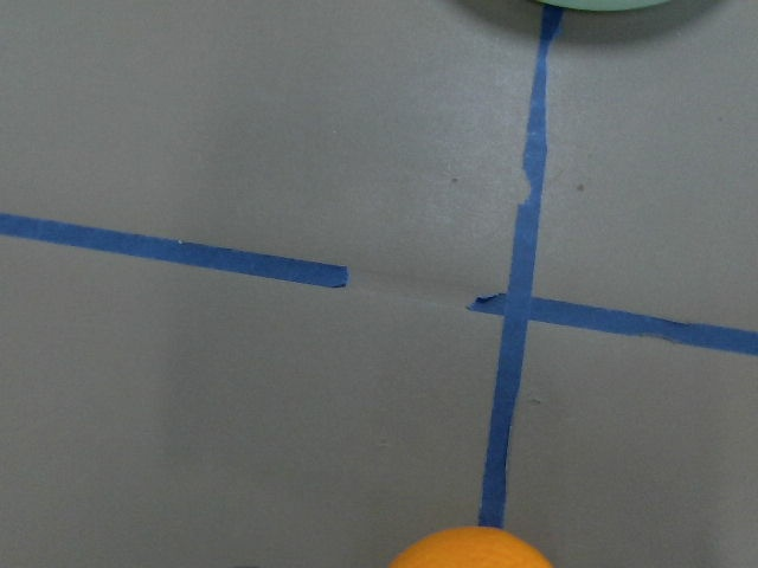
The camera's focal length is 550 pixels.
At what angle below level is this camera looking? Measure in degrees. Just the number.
77

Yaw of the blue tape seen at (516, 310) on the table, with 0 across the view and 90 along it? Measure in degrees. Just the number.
80

